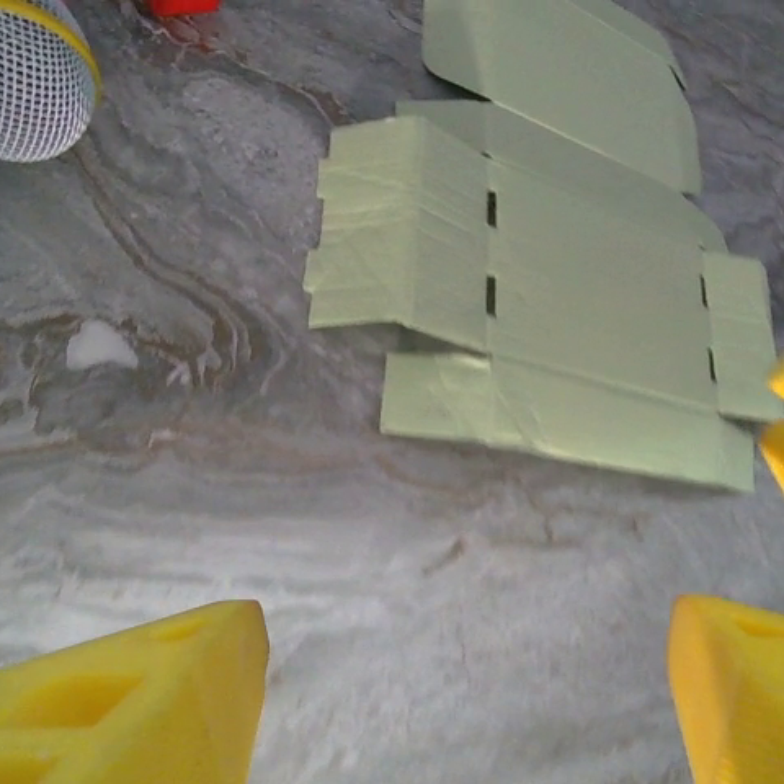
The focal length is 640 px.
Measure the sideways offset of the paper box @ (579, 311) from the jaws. Right by 5.5cm.
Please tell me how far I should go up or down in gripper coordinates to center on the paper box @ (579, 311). Down by 2.4cm.
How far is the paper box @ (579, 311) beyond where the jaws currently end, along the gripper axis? 22.3cm.
